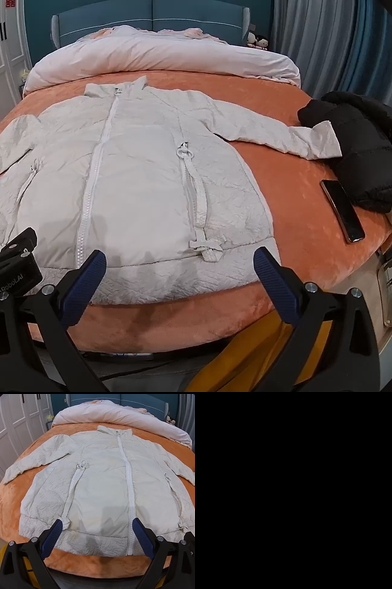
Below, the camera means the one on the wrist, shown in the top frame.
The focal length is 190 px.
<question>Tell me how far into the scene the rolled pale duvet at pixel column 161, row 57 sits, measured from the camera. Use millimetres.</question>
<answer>725mm.</answer>
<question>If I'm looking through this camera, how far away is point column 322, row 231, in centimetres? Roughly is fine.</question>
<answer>30cm.</answer>
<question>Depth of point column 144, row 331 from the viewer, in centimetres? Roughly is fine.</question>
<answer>17cm.</answer>
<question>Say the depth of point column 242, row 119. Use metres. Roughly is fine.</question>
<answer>0.47m.</answer>
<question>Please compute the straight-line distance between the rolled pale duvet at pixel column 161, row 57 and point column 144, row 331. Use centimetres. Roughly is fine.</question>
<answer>102cm.</answer>
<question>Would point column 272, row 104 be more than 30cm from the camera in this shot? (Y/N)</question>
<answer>Y.</answer>
